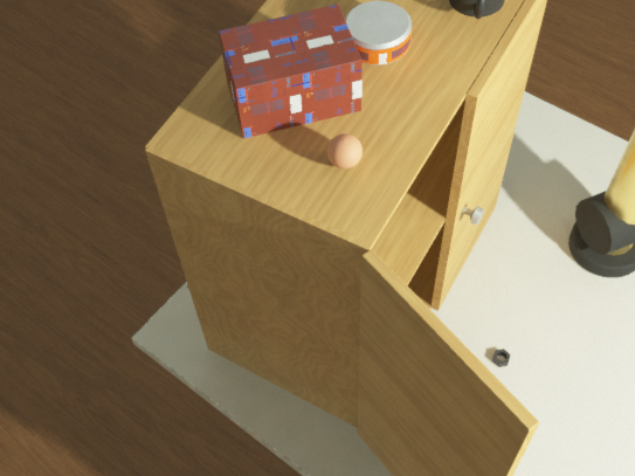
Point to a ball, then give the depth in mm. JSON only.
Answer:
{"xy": [344, 151], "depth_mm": 952}

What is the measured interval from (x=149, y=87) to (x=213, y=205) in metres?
1.767

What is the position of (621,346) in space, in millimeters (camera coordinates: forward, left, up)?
(1445, -503, -180)

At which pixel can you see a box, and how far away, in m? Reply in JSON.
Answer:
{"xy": [292, 70], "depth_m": 0.953}

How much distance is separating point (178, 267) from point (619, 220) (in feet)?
4.130

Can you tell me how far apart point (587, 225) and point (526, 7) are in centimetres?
48.6

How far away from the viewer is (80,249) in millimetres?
2360

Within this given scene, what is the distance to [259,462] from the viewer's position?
2015 millimetres

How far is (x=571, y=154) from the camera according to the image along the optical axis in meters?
1.667

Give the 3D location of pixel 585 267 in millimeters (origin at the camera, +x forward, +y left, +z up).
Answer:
(1518, -466, -51)

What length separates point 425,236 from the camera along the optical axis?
4.093 ft

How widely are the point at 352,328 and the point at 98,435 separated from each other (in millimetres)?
1186

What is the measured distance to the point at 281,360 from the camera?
1321mm

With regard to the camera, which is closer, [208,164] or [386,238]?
[208,164]

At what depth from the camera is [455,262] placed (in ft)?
4.702

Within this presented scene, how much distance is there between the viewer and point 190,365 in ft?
4.748

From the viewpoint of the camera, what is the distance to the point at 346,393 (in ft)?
4.216
